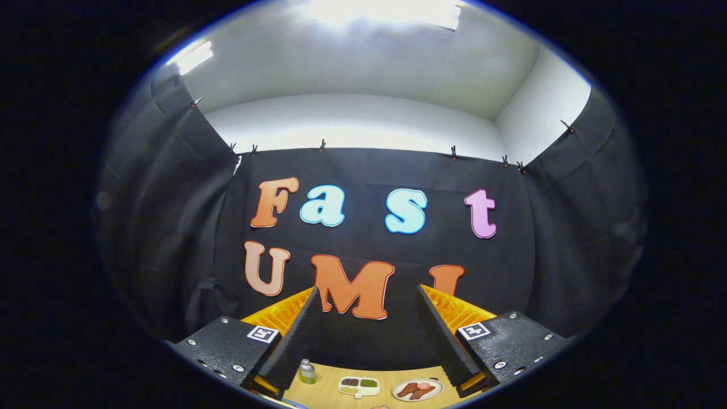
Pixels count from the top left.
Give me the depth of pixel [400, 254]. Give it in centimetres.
75 centimetres
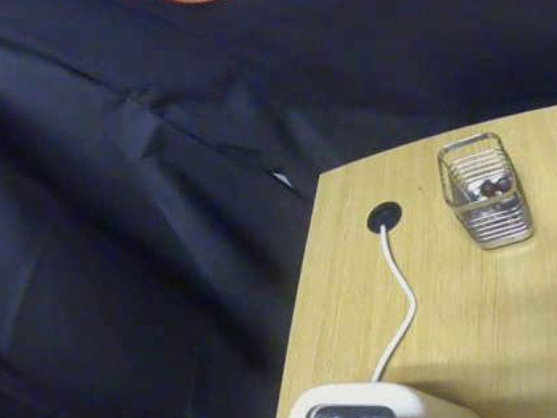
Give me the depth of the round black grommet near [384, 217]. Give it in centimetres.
62 centimetres
